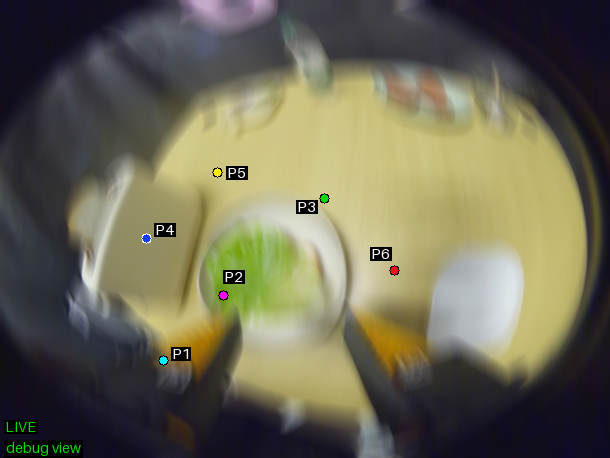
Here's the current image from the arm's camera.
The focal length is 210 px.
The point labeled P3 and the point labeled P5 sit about 0.230 m from each other.
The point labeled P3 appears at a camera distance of 0.282 m.
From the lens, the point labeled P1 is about 0.060 m away.
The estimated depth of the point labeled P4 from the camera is 0.233 m.
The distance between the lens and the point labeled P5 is 0.373 m.
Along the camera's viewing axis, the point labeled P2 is 0.240 m out.
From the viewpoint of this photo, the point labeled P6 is 0.224 m away.
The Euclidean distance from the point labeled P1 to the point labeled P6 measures 0.235 m.
